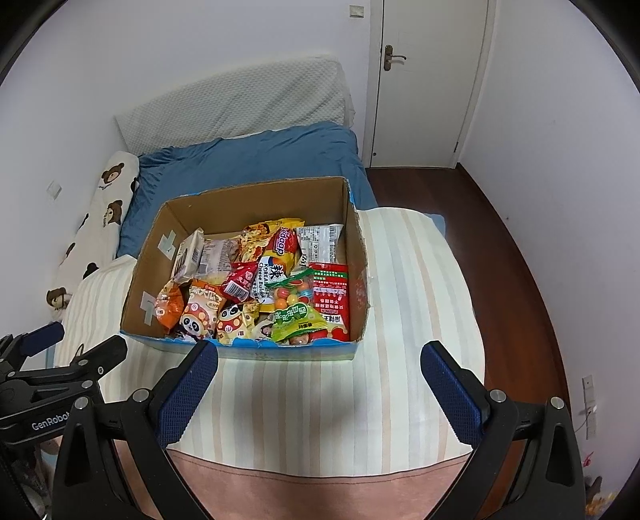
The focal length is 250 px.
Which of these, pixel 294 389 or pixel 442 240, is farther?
pixel 442 240

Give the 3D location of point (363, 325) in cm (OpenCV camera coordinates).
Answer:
(4.9, 5.9, 25.8)

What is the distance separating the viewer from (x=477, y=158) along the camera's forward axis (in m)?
1.62

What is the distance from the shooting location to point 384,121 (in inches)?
59.92

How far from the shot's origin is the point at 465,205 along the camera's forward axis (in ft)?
5.48

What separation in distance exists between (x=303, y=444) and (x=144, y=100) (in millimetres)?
1823

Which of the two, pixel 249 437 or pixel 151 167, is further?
pixel 151 167

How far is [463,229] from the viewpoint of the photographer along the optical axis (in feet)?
5.01

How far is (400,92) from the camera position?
4.291 ft

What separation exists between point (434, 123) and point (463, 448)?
2060 mm

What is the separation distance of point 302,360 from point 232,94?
1.49 m

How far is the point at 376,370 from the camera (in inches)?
12.53

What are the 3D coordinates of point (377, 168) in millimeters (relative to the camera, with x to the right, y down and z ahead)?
(494, -840, 1875)

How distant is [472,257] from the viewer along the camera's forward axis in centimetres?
140.3

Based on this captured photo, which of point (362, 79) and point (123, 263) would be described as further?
point (362, 79)

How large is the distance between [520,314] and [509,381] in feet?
1.52

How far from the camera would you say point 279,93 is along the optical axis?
1.17 metres
